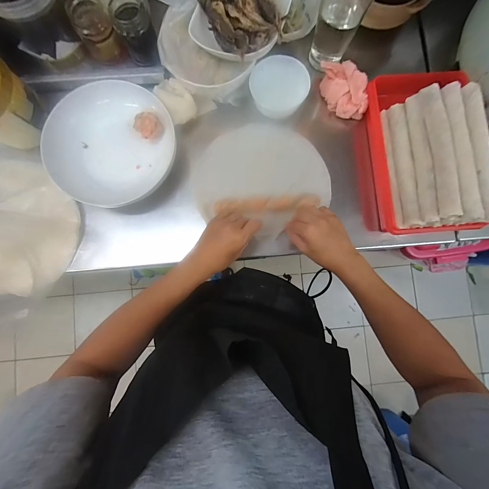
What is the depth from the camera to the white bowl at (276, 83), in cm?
43.8
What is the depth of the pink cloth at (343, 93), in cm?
44.9
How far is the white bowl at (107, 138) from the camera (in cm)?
43.2
